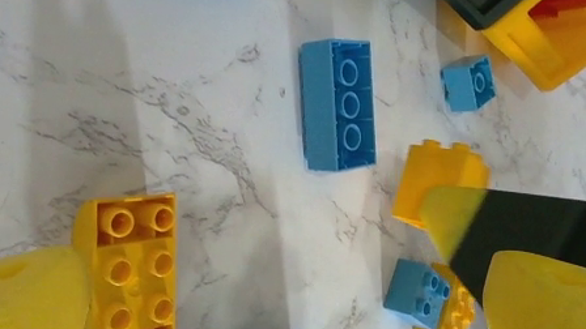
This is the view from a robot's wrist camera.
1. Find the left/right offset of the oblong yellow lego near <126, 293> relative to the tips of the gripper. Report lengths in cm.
5.5 cm to the left
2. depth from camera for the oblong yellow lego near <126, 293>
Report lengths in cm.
around 17.4 cm
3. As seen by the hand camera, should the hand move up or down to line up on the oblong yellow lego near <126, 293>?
down
